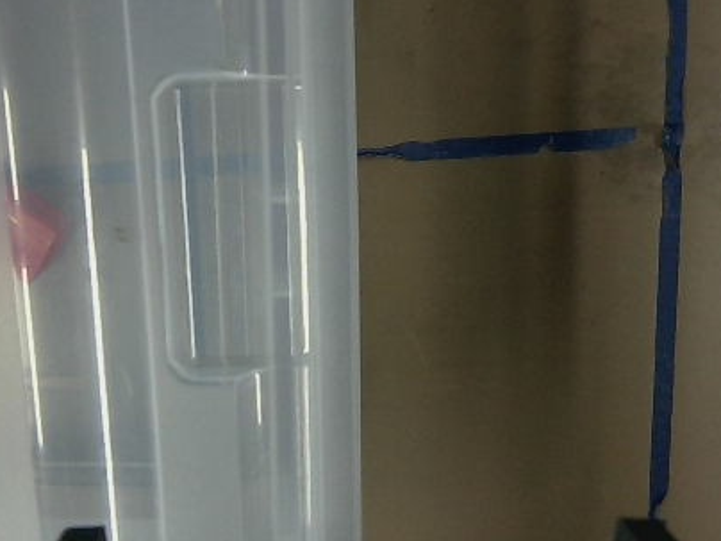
* **depth to the spot at pixel [634, 354]:** 17.4 inches
* **the spot at pixel [652, 27] / the spot at pixel [400, 9] distance:** 4.7 inches
* **the spot at pixel [400, 9] distance to camera:** 15.4 inches
* **the spot at pixel [680, 211] range from camera:** 16.7 inches
* **depth reading for the spot at pixel [420, 45]:** 15.6 inches
* **the spot at pixel [400, 227] depth estimate:** 16.5 inches
